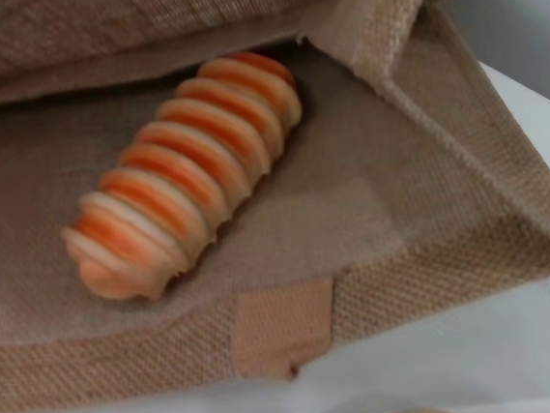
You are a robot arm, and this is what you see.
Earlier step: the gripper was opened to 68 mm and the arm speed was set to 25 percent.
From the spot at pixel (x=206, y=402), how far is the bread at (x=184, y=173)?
Around 9 cm.
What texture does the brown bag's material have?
Coarse woven, like burlap
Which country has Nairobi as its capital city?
Nairobi is the capital city of Kenya.
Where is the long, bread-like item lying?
It is lying in the open brown fabric bag.
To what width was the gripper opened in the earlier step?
68 mm
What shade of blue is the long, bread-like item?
It isn't blue; it is orange and cream.
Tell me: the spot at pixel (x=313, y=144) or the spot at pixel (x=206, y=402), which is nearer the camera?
The spot at pixel (x=206, y=402).
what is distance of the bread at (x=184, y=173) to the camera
Around 25 cm.
